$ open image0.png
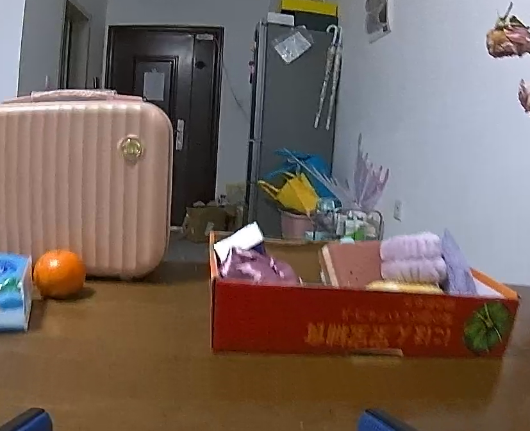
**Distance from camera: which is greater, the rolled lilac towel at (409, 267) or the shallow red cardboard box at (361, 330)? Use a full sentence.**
Between the rolled lilac towel at (409, 267) and the shallow red cardboard box at (361, 330), the more distant from the lens is the rolled lilac towel.

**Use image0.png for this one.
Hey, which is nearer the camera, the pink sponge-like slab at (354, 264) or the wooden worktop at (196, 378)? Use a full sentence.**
Of the pink sponge-like slab at (354, 264) and the wooden worktop at (196, 378), the shallower in depth is the wooden worktop.

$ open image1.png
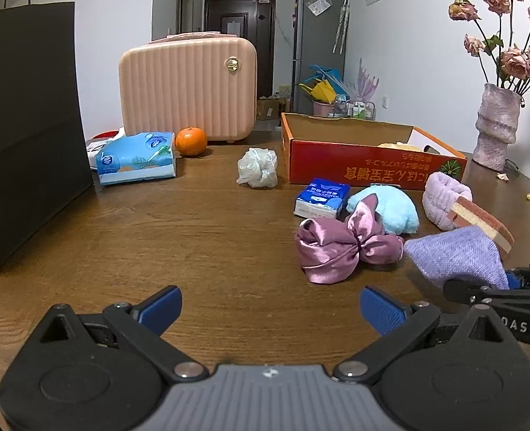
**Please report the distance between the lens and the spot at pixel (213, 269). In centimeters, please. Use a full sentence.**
The camera is separated from the spot at pixel (213, 269) by 26.6 cm.

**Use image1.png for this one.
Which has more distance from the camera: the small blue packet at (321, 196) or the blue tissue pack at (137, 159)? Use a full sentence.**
Of the blue tissue pack at (137, 159) and the small blue packet at (321, 196), the one farther from the camera is the blue tissue pack.

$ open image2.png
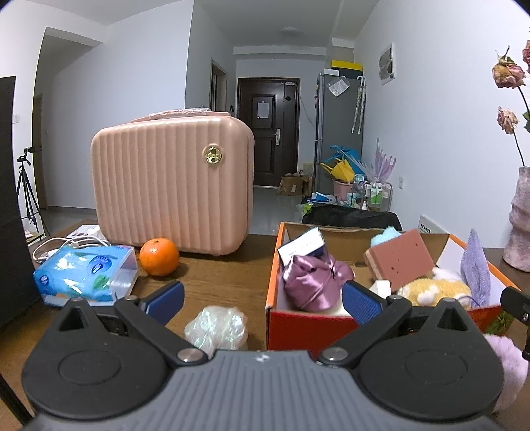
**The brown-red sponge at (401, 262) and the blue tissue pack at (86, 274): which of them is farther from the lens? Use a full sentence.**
Of the brown-red sponge at (401, 262) and the blue tissue pack at (86, 274), the camera is farther from the brown-red sponge.

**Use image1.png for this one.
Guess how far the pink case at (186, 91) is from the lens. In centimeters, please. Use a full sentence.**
The camera is separated from the pink case at (186, 91) by 53.2 cm.

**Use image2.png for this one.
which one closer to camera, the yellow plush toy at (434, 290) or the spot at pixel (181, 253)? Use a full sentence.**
Between the spot at pixel (181, 253) and the yellow plush toy at (434, 290), the nearer to the camera turns out to be the yellow plush toy at (434, 290).

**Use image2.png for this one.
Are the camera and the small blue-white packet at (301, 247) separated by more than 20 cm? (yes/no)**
Yes

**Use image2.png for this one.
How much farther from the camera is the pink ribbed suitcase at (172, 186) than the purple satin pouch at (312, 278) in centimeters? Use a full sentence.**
Along the optical axis, the pink ribbed suitcase at (172, 186) is offset behind the purple satin pouch at (312, 278) by 13.0 cm.

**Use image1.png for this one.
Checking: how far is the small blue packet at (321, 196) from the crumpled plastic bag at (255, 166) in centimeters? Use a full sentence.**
Between the small blue packet at (321, 196) and the crumpled plastic bag at (255, 166), the distance is 10.9 cm.

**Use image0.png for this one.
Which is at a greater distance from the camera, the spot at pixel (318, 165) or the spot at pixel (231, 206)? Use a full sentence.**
Between the spot at pixel (231, 206) and the spot at pixel (318, 165), the one that lies farther from the camera is the spot at pixel (231, 206).

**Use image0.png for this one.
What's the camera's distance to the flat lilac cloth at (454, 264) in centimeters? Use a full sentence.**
The picture puts the flat lilac cloth at (454, 264) at a depth of 51.9 cm.

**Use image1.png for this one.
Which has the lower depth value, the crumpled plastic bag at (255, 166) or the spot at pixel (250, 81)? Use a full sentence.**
Measured from the camera, the closer of the crumpled plastic bag at (255, 166) and the spot at pixel (250, 81) is the crumpled plastic bag at (255, 166).

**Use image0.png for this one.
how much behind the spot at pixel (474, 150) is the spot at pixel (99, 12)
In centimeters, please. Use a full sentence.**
The front-to-back separation from the spot at pixel (474, 150) back to the spot at pixel (99, 12) is 282.3 cm.

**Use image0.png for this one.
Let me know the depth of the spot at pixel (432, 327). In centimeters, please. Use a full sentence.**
The picture puts the spot at pixel (432, 327) at a depth of 44.7 cm.

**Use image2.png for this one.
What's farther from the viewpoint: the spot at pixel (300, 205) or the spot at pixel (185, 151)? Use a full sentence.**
Given the spot at pixel (300, 205) and the spot at pixel (185, 151), the farther one from the lens is the spot at pixel (300, 205).

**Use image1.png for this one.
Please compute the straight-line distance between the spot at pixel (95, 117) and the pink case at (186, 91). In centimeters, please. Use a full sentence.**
Between the spot at pixel (95, 117) and the pink case at (186, 91), the distance is 273.4 cm.

